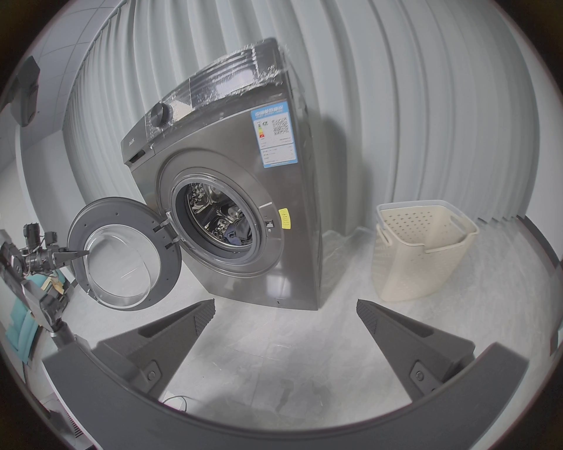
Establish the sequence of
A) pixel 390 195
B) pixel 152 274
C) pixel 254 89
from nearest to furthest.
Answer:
pixel 254 89
pixel 152 274
pixel 390 195

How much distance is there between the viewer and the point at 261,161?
0.938ft

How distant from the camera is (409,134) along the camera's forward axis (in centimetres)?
56.0

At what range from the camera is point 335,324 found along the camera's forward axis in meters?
0.53

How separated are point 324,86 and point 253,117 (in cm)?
60.4

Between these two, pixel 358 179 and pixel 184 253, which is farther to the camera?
pixel 358 179

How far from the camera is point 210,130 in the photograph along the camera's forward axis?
0.26 meters

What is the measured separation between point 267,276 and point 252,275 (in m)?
0.06

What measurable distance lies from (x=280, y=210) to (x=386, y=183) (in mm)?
733

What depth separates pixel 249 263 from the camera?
50.0 centimetres

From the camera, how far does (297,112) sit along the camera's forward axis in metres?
0.24

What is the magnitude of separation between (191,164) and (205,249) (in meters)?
0.33

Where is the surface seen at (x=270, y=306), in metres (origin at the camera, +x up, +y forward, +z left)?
(-0.383, 0.657, 0.052)

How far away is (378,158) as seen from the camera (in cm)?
69.0

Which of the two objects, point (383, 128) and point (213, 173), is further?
point (383, 128)

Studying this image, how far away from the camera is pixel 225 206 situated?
0.78 m

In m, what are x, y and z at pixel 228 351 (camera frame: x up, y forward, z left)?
(-0.540, 0.508, 0.226)

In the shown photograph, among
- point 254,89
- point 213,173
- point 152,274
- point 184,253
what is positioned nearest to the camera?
point 254,89

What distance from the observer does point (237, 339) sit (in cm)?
55.1

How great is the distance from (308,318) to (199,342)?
52.6cm

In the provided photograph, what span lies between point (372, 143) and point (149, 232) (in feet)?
3.48

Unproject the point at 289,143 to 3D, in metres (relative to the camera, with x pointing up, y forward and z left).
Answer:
(0.146, 0.255, -0.014)

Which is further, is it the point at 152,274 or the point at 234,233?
the point at 234,233
